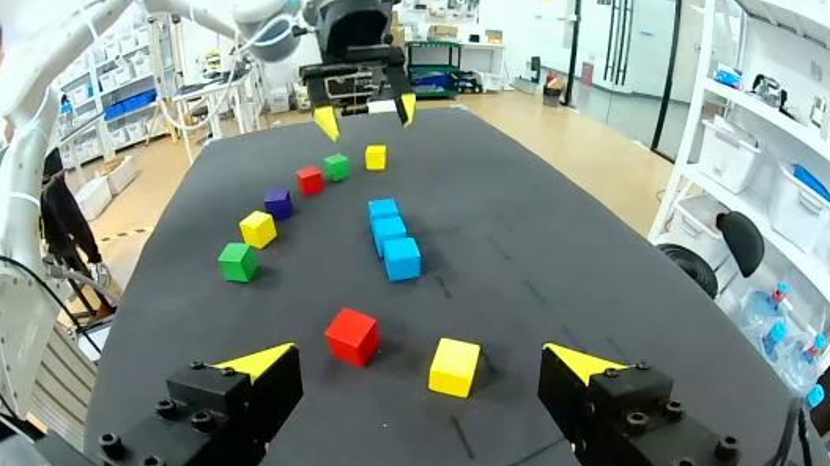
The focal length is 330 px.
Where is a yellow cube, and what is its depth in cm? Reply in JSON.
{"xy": [454, 364], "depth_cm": 21.7}
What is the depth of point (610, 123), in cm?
351.2
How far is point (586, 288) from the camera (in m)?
0.321
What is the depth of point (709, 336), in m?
0.253
